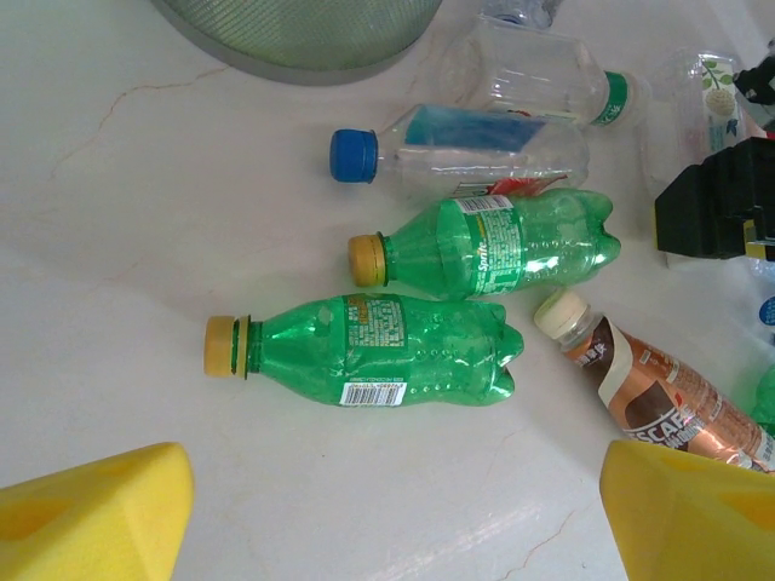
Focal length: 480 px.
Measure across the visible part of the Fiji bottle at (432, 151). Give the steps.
Actual size ≈ 16.0 cm
Endpoints: (332, 139), (586, 171)
Apparent size = √((586 − 332)² + (171 − 139)²) = 256 px
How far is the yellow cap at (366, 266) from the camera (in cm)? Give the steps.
Actual size ≈ 2.9 cm
Endpoints: (366, 235), (366, 286)
Apparent size = 286 − 235 = 51 px
Depth = focal length × actual size / apparent size = 480 × 2.9 / 51 = 27.3 cm
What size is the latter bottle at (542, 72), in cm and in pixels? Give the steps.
Actual size ≈ 15.7 cm
Endpoints: (444, 57), (648, 88)
Apparent size = √((648 − 444)² + (88 − 57)²) = 206 px
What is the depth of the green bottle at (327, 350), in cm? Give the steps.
Actual size ≈ 15.7 cm
Endpoints: (205, 350), (521, 350)
Apparent size = 521 − 205 = 316 px
Depth = focal length × actual size / apparent size = 480 × 15.7 / 316 = 23.8 cm
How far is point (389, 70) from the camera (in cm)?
33.4
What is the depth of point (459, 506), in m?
0.280
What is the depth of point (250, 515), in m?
0.247
